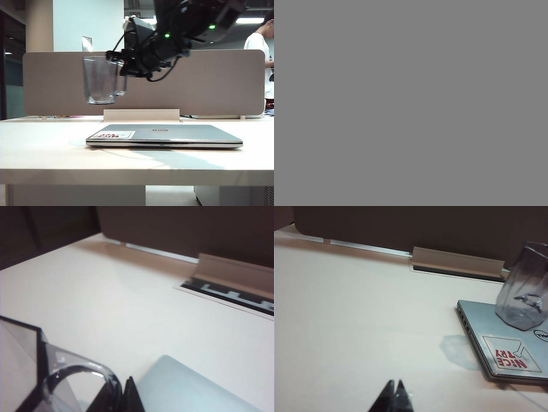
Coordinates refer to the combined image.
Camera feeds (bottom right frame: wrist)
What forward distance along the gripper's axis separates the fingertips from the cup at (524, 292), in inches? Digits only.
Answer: 6.4
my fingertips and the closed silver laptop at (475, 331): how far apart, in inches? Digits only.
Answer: 12.2
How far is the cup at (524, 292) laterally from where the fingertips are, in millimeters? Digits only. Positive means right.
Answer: 146
